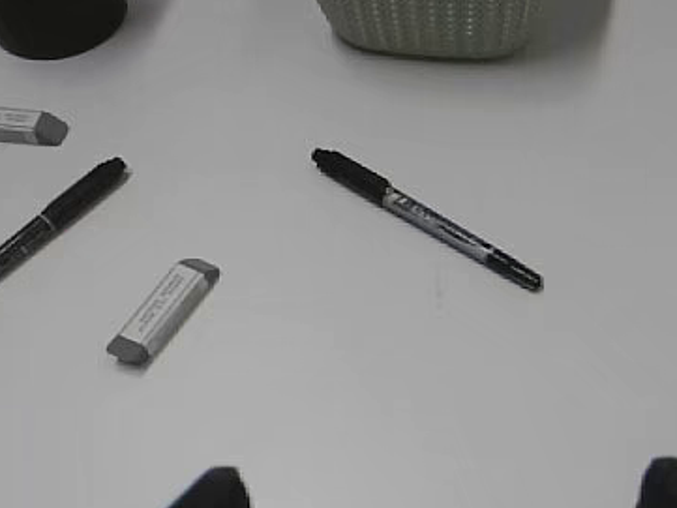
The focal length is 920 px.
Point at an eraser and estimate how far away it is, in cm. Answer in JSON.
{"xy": [188, 280], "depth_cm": 42.1}
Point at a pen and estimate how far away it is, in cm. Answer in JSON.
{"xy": [334, 164], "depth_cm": 46.4}
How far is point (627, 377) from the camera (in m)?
0.402
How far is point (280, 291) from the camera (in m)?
0.429
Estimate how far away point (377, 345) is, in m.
0.412
